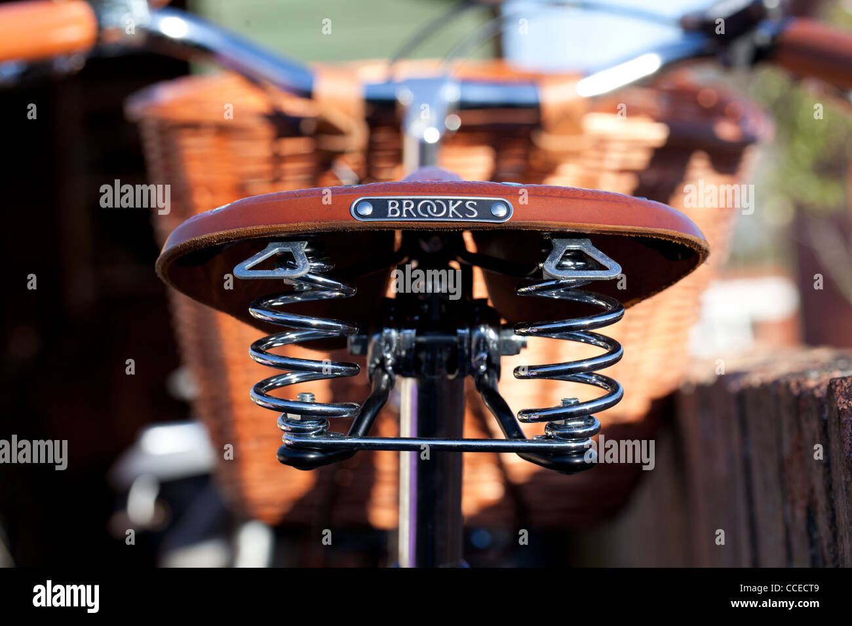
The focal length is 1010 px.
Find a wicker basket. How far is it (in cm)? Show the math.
Pixel: (476, 150)
Edge pixels: (174, 299), (726, 243)
Span in the image = sqrt((726 - 174)**2 + (299 - 243)**2) = 555 px
Physical span ~ 37.3 cm
Distance from the camera = focal length * physical span / span in the image = 1010 * 37.3 / 555 = 67.9 cm
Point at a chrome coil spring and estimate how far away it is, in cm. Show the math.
Pixel: (573, 371)
Edge pixels: (571, 252), (577, 452)
Span in the image = sqrt((577 - 571)**2 + (452 - 252)**2) = 200 px
Physical span ~ 7.9 cm
Distance from the camera = focal length * physical span / span in the image = 1010 * 7.9 / 200 = 39.9 cm
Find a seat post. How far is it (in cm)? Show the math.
Pixel: (430, 473)
Edge pixels: (428, 566), (432, 376)
Span in the image = sqrt((432 - 428)**2 + (566 - 376)**2) = 190 px
Physical span ~ 8.7 cm
Distance from the camera = focal length * physical span / span in the image = 1010 * 8.7 / 190 = 46.2 cm
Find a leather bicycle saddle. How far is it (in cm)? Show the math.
Pixel: (429, 206)
Edge pixels: (165, 244), (702, 236)
Span in the image = sqrt((702 - 165)**2 + (244 - 236)**2) = 537 px
Physical span ~ 19.8 cm
Distance from the camera = focal length * physical span / span in the image = 1010 * 19.8 / 537 = 37.2 cm
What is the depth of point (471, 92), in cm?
60.3
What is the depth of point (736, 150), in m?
0.67
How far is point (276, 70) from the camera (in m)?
0.62
